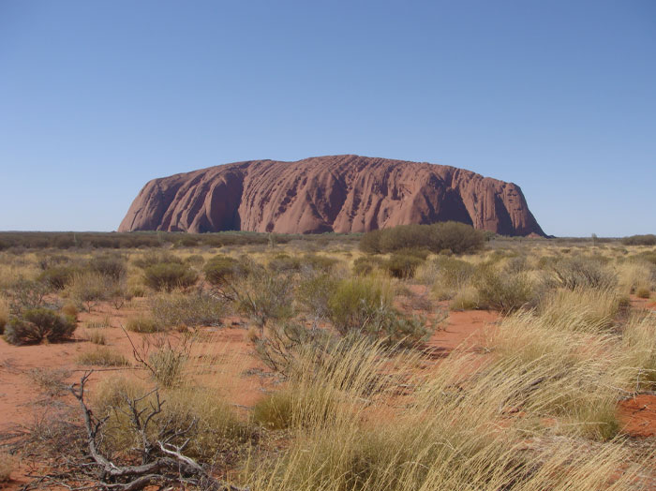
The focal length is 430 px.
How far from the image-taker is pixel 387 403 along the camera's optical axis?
3166 mm

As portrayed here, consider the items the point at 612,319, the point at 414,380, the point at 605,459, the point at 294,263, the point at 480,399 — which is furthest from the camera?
the point at 294,263

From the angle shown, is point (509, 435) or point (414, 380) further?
point (414, 380)

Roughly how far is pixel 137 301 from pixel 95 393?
6792mm

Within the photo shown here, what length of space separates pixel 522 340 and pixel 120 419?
3681mm

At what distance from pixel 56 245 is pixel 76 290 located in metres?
26.1

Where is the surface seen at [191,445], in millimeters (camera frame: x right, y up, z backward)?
(-878, -1288, -2779)

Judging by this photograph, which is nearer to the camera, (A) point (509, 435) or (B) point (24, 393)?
(A) point (509, 435)

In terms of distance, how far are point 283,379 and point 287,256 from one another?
45.9 ft

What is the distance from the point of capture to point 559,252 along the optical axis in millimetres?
24766

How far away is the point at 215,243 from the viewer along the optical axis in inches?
1494

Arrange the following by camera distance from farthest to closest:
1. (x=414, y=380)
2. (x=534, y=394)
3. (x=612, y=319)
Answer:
(x=612, y=319) → (x=414, y=380) → (x=534, y=394)

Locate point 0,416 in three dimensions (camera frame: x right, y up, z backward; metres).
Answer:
(-2.65, -1.39, -3.50)

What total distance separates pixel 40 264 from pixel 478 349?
15.7m

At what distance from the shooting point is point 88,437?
2.54 metres

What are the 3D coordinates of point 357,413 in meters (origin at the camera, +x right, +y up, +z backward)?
(0.17, -0.97, -2.48)

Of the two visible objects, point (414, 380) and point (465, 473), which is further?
point (414, 380)

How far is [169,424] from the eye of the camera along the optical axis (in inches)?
113

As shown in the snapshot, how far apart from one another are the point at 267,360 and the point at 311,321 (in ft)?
7.47

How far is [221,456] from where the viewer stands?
2699mm

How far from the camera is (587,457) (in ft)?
7.47

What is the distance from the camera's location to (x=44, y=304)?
814cm

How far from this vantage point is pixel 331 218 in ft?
259
